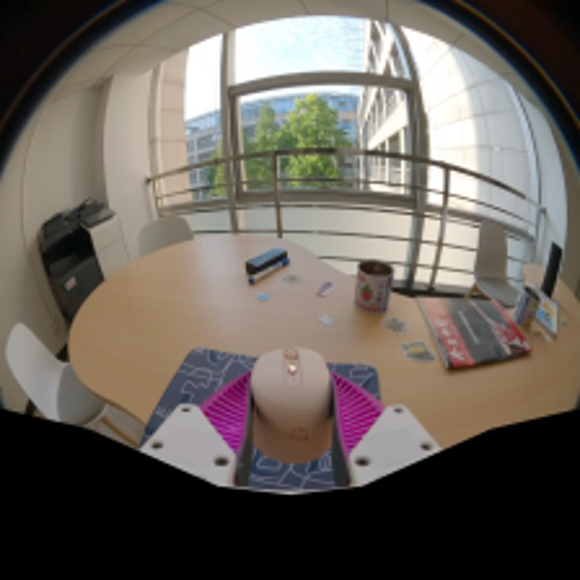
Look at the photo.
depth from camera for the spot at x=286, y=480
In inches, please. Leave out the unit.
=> 7.3
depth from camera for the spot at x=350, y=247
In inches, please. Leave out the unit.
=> 70.4
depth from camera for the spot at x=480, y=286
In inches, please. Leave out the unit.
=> 39.5
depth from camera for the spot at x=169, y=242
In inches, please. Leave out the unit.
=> 47.3
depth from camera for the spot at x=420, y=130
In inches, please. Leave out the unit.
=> 44.7
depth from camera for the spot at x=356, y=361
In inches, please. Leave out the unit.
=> 13.5
